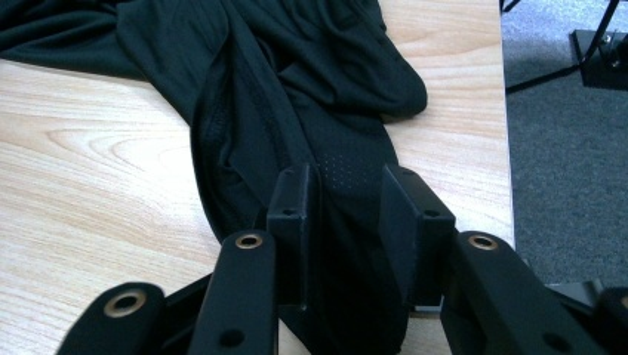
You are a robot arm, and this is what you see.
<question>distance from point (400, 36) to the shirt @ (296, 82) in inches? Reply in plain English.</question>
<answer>Around 3.2 inches.</answer>
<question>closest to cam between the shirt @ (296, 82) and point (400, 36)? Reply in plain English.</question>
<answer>The nearer one is the shirt @ (296, 82).</answer>
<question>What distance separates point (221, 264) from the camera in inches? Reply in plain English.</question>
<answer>Maybe 2.5 inches.</answer>
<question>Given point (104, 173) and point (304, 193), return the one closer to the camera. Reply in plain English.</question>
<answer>Point (304, 193) is nearer.</answer>
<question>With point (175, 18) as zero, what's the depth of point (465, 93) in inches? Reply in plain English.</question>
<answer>Depth difference is -1.4 inches.</answer>
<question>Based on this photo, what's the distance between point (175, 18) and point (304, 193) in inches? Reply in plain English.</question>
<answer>Just about 7.3 inches.</answer>
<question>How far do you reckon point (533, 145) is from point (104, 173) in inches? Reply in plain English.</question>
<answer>It comes to 42.6 inches.</answer>
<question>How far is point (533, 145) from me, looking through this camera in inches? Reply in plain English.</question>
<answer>Approximately 36.9 inches.</answer>
